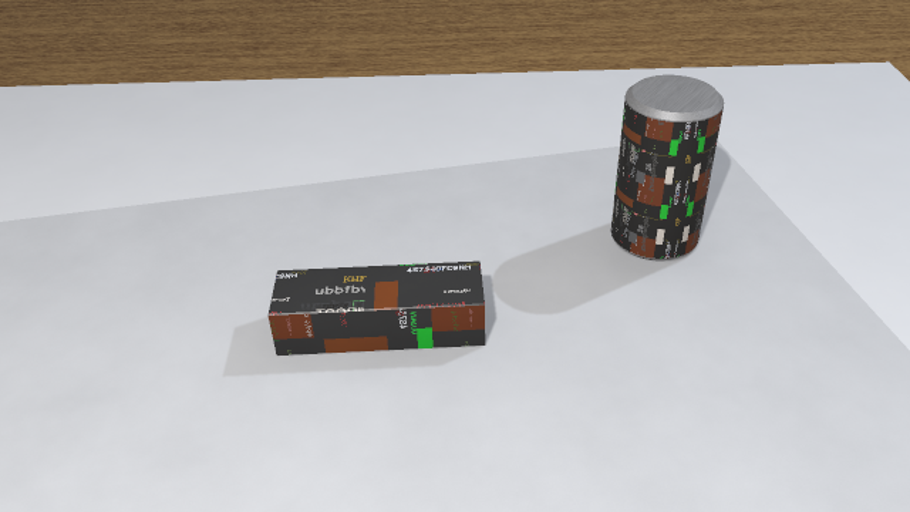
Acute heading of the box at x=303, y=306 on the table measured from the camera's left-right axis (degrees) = 3
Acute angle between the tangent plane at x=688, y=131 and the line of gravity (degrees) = 0
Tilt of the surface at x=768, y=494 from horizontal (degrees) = 0
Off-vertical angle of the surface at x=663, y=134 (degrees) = 0
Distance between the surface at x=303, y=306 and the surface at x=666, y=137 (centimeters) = 26.2
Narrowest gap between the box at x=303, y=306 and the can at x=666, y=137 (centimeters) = 12.0
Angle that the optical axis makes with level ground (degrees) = 37
